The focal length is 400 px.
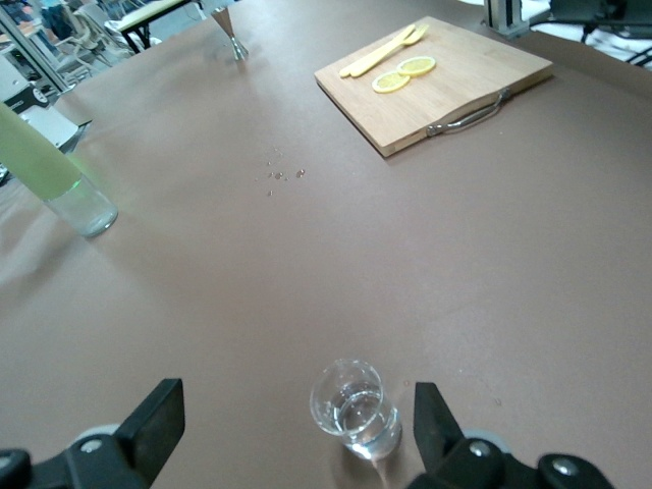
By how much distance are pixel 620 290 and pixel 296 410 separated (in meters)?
0.258

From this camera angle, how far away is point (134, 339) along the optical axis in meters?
0.433

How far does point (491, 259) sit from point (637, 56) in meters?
0.344

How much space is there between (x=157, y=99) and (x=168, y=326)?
0.825 metres

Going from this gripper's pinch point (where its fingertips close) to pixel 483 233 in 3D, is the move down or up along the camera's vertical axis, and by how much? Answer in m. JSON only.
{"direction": "up", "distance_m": 0.071}

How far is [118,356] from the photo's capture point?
42.5 centimetres

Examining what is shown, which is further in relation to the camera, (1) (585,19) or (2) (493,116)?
(1) (585,19)

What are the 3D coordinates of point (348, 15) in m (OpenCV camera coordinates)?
(0.049, -0.553, 0.940)

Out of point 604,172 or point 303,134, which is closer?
point 604,172

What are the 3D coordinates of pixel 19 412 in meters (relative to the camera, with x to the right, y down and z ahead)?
(-0.332, 0.178, 0.420)

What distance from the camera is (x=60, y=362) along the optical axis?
45.3 cm

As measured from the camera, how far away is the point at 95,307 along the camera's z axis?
1.649ft

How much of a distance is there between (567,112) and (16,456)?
524 millimetres

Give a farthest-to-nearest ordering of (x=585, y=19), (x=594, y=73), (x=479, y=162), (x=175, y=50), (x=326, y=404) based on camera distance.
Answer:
(x=175, y=50), (x=585, y=19), (x=594, y=73), (x=479, y=162), (x=326, y=404)

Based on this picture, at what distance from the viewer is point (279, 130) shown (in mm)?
654

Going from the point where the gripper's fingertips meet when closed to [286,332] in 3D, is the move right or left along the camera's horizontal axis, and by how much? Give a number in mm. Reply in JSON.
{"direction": "left", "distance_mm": 28}

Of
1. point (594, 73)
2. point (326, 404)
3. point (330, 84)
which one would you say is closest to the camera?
point (326, 404)

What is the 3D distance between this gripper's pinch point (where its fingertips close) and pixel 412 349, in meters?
0.168

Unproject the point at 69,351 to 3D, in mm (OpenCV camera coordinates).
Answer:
(-304, 124, 459)

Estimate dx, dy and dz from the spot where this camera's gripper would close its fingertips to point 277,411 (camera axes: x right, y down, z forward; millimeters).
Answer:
(-30, 73, 152)

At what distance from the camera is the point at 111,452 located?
10.2 centimetres

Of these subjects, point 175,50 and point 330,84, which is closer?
point 330,84

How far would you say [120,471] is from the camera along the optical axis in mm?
91

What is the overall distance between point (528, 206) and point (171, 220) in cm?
46.9

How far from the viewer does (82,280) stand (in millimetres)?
557

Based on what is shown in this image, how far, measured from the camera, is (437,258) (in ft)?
1.189

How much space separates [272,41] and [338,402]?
3.238ft
